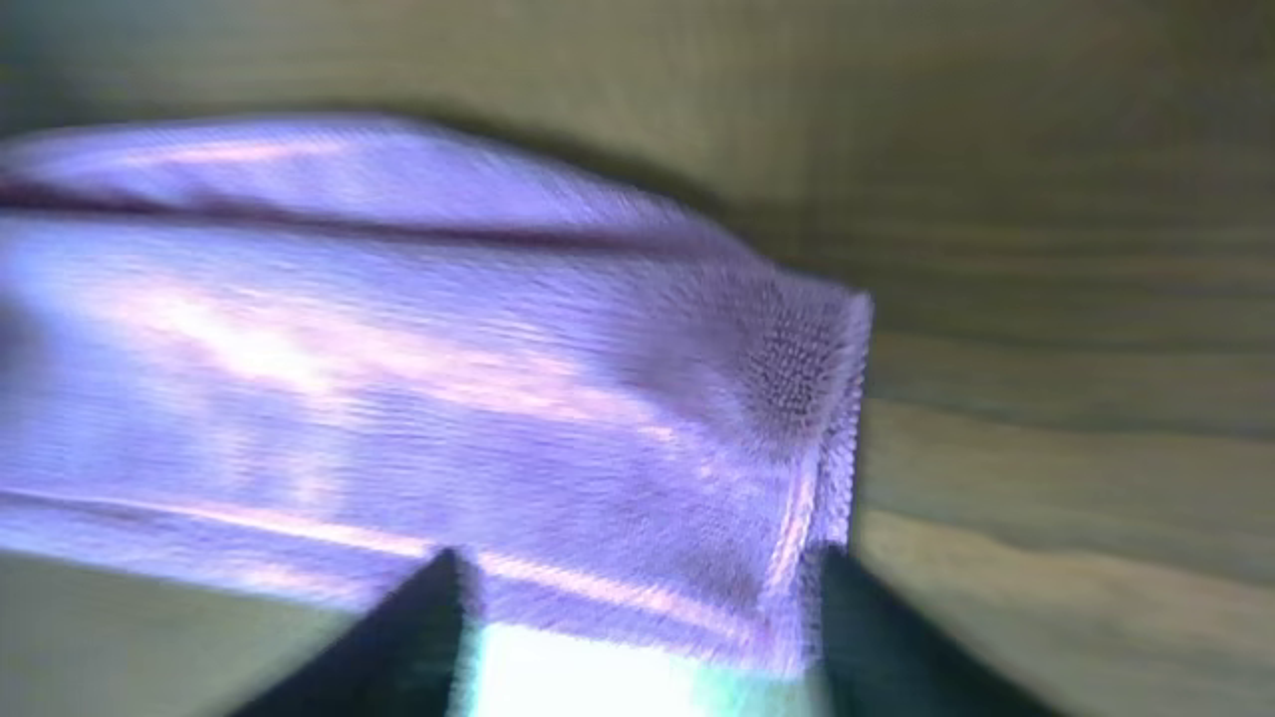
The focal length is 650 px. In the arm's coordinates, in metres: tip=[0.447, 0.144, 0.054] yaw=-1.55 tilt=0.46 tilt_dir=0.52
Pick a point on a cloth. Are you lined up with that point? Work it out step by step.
Cloth: pixel (383, 345)
Spot straight below the gripper: (687, 503)
Gap right in the image ≈ -0.075 m
Gap up in the image ≈ 0.036 m
Image right, in the arm's axes = (cos(yaw), sin(yaw)) = (cos(-1.55), sin(-1.55)) = (0.021, -1.000)
Image up, in the arm's axes = (-sin(yaw), cos(yaw)) = (1.000, 0.021)
Move = gap right × image right + gap up × image up = -0.075 × (0.021, -1.000) + 0.036 × (1.000, 0.021) = (0.034, 0.076) m
Goal = tip + move = (0.447, 0.144) + (0.034, 0.076) = (0.481, 0.220) m
Length of the move = √(0.034² + 0.076²) = 0.083 m
Lined up (within 0.02 m)? 0.083 ≥ 0.02, so no
